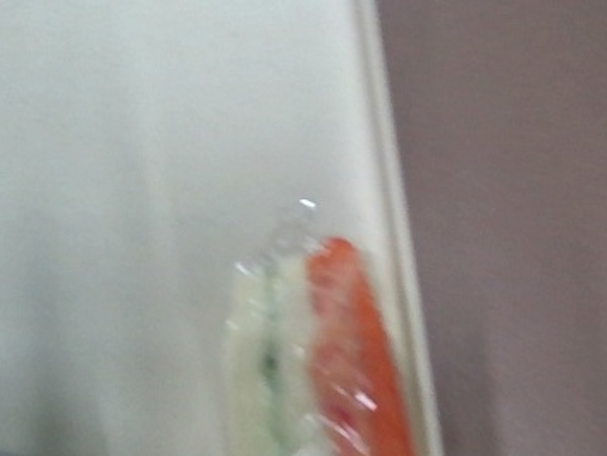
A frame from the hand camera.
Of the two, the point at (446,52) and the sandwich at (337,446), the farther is the point at (446,52).
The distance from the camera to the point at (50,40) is 25.1 centimetres.
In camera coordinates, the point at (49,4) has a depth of 25.3 centimetres.
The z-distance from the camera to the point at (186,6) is 25.2 centimetres.
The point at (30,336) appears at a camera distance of 23.2 centimetres.
